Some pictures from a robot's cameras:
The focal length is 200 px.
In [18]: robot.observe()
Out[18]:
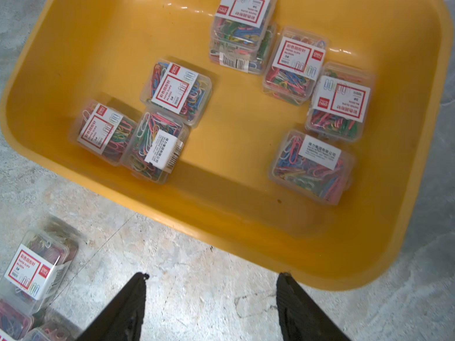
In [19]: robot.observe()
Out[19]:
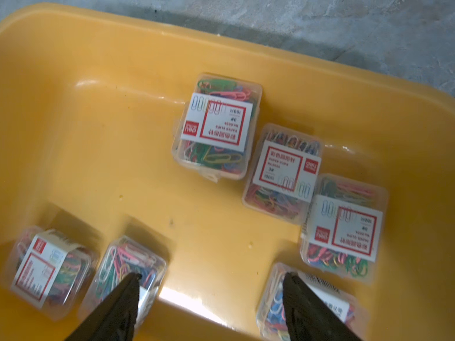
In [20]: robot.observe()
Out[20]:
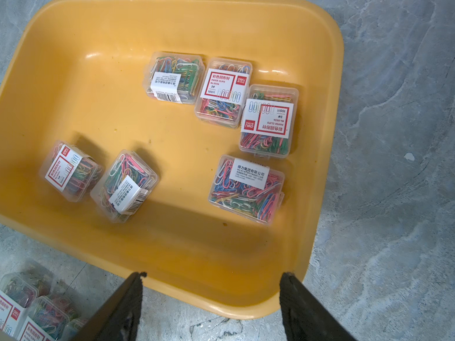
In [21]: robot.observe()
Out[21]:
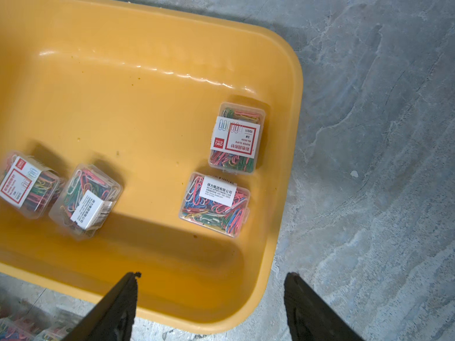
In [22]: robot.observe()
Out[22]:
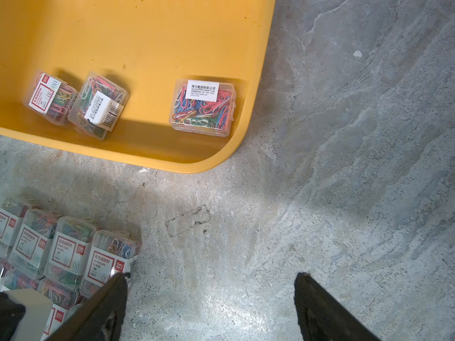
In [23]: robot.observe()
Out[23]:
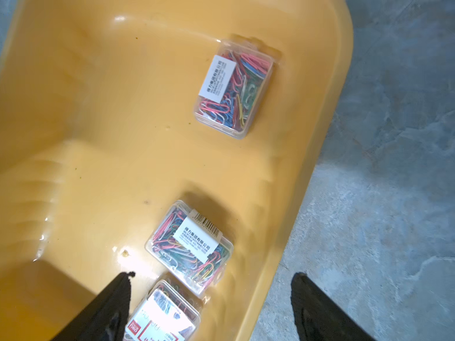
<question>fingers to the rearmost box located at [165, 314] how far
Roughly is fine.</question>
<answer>5 inches</answer>
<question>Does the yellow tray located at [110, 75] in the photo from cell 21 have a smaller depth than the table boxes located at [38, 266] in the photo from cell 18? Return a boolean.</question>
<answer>false</answer>
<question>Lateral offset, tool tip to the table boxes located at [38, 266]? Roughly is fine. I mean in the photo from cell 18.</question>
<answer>left: 7 inches</answer>
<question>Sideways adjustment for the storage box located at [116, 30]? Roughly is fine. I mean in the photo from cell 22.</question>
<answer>left: 5 inches</answer>
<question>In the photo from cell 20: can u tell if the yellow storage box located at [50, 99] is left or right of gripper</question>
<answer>left</answer>
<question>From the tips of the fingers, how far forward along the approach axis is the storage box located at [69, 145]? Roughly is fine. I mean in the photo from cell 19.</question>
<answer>5 inches</answer>
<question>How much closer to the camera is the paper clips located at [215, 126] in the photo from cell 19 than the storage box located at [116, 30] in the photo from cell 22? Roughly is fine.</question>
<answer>5 inches</answer>
